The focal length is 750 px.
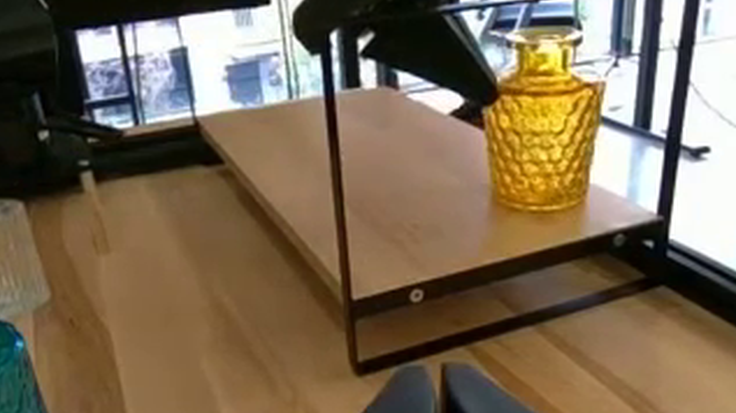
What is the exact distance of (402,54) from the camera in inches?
16.78

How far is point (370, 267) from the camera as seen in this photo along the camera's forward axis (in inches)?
16.07

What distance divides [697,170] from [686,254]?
2796 millimetres

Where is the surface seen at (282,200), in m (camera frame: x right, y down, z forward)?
(-0.058, -0.003, 0.512)

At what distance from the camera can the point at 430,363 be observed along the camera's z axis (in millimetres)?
397

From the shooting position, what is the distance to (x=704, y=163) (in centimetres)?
308.8

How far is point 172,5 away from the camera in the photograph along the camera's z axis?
111.6 centimetres

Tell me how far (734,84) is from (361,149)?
13.202 ft

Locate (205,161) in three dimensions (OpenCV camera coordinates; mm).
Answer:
(-161, -44, 751)

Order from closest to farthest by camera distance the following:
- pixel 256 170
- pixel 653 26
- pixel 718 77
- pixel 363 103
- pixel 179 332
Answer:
1. pixel 179 332
2. pixel 256 170
3. pixel 363 103
4. pixel 653 26
5. pixel 718 77

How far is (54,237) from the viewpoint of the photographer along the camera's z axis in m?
0.594

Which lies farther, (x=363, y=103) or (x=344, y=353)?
(x=363, y=103)

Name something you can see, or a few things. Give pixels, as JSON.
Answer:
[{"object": "black end post", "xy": [337, 196]}]

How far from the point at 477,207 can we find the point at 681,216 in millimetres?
2395

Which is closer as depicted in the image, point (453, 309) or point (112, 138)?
point (453, 309)

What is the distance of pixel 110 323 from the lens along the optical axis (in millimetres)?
461

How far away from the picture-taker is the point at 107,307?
1.576 ft

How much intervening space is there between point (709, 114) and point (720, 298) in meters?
3.544
